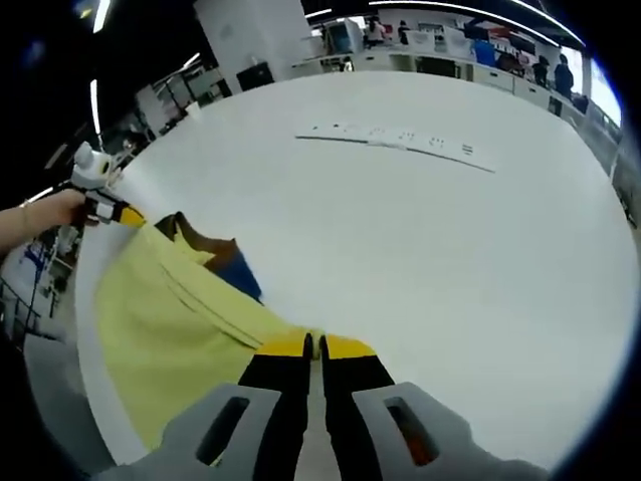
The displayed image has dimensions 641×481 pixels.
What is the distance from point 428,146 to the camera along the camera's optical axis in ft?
0.73

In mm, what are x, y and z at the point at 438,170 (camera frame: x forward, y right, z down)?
(194, 126, -75)

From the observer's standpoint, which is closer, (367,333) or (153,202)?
(367,333)

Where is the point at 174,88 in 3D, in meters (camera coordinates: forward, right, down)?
(3.560, -3.872, -4.079)

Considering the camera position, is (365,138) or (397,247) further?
(365,138)

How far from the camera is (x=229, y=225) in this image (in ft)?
0.72

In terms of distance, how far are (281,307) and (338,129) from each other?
274mm

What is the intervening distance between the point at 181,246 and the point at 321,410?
8.53 inches

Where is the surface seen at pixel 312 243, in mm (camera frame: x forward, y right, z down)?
(175, -6, 2)

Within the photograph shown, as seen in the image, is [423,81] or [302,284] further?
[423,81]

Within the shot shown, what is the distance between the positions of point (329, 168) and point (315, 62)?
9.195 feet

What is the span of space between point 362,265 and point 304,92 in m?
0.59

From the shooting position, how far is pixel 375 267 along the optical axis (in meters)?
0.15

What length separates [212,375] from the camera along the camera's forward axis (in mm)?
117

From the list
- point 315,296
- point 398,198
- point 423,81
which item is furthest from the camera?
point 423,81

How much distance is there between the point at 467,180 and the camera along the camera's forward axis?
0.18 metres

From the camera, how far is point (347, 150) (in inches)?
9.93

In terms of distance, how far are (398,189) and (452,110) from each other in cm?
27.2

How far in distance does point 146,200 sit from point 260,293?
1.456 ft

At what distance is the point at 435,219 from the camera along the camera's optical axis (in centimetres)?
15.9

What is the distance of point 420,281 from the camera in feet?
0.43

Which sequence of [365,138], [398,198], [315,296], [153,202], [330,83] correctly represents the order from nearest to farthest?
1. [315,296]
2. [398,198]
3. [365,138]
4. [153,202]
5. [330,83]

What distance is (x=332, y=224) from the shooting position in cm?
18.3
